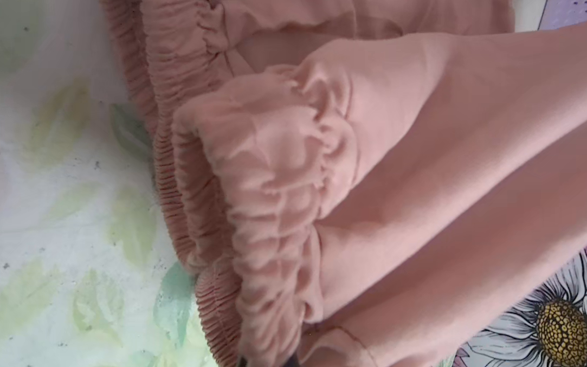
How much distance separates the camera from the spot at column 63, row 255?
14.6 cm

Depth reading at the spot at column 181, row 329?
20.4 cm

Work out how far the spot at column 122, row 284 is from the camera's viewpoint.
16.9 cm

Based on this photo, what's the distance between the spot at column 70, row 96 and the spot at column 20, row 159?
2.7 cm

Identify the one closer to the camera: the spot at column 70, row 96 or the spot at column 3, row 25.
The spot at column 3, row 25

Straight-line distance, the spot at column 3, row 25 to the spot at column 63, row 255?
8.4 cm

